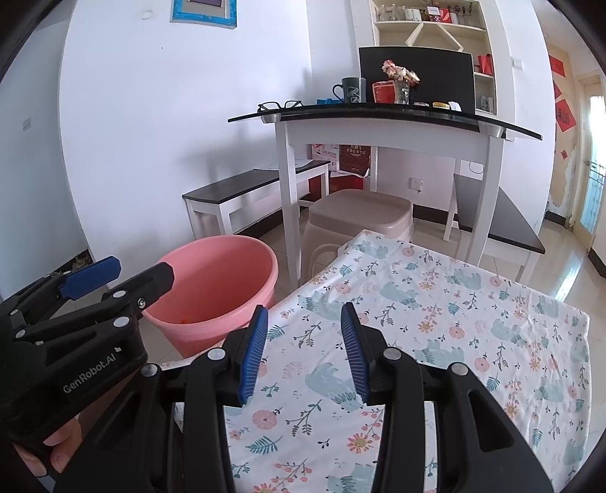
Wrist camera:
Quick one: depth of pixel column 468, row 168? 119.7 centimeters
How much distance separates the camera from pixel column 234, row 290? 44.2 centimeters
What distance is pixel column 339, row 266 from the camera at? 37.0 centimeters
